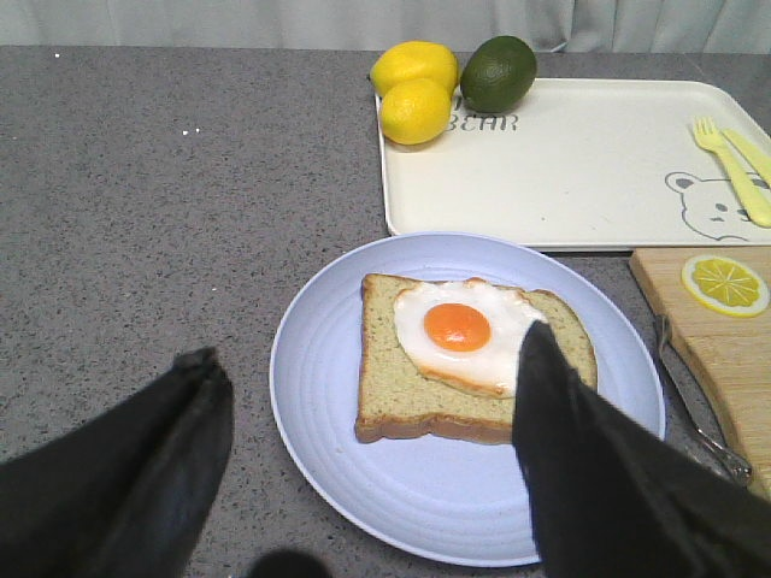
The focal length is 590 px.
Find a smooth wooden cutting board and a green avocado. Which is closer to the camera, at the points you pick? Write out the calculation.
Smooth wooden cutting board: at (724, 349), depth ≈ 37.9 cm
Green avocado: at (499, 72), depth ≈ 56.5 cm
Comparison: 37.9 < 56.5
Answer: smooth wooden cutting board
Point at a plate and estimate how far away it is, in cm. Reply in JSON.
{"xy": [446, 500], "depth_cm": 31.7}
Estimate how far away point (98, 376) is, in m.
0.363
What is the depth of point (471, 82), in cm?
57.6
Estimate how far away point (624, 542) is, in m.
0.077
